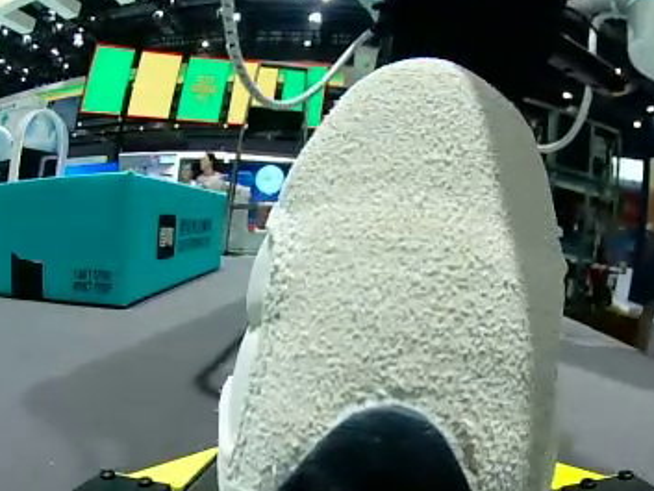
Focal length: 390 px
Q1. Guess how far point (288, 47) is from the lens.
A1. approx. 581.7 cm

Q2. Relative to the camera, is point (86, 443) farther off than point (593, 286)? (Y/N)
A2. N

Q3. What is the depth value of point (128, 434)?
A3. approx. 15.0 cm

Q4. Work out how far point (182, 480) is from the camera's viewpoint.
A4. approx. 7.7 cm

